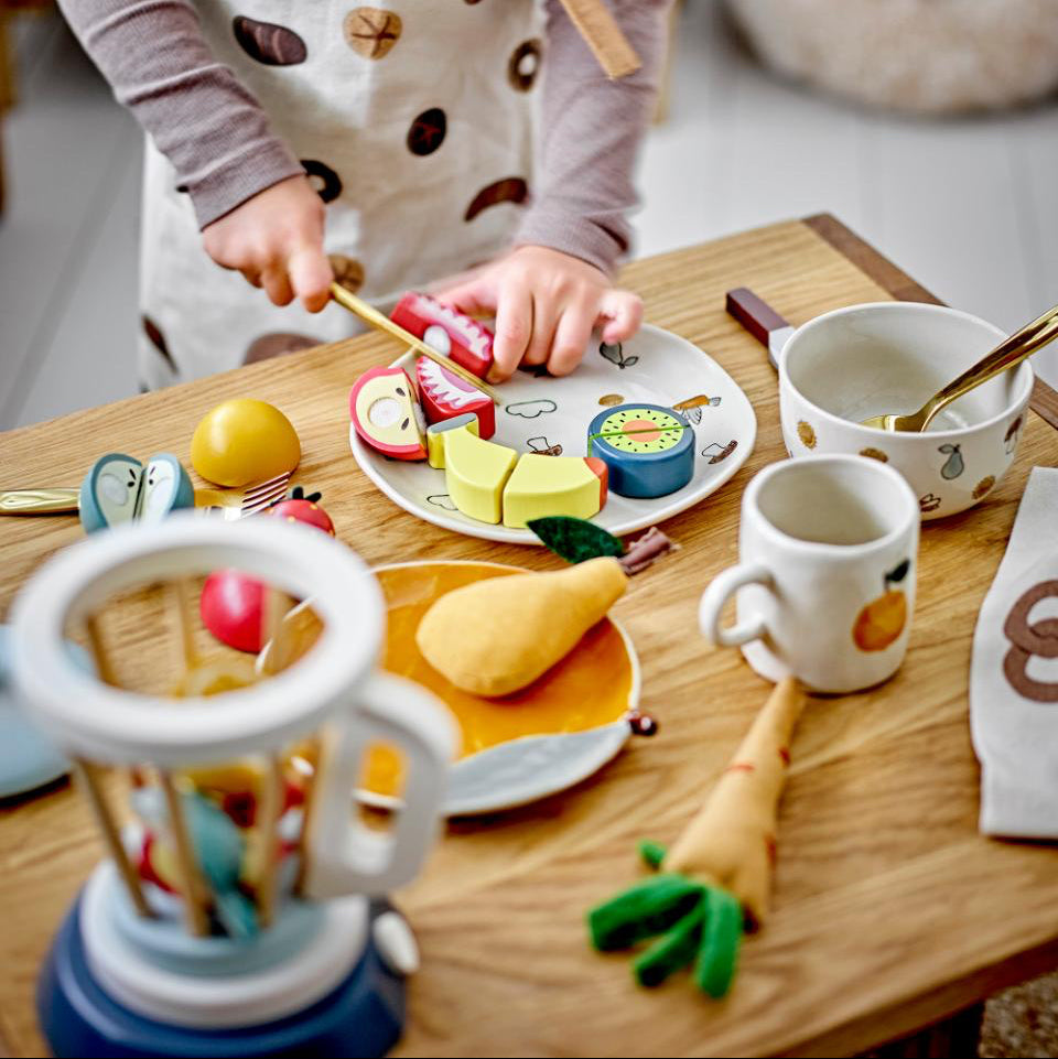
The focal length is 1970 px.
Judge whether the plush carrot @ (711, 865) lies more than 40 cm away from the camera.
yes
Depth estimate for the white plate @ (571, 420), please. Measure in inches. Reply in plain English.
From the viewpoint of this photo, the white plate @ (571, 420) is 38.9 in away.
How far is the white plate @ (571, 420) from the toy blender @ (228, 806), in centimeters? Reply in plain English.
The Euclidean distance from the white plate @ (571, 420) to the toy blender @ (228, 806) measures 33.7 cm.
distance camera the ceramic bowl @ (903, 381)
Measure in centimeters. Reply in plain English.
The range from the camera to the ceramic bowl @ (903, 381) is 96.9 cm.
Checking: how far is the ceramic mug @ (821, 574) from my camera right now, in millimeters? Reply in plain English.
The ceramic mug @ (821, 574) is at a depth of 784 mm.
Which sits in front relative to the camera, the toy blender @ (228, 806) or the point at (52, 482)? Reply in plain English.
When the toy blender @ (228, 806) and the point at (52, 482) are compared by distance to the camera, the closer is the toy blender @ (228, 806).
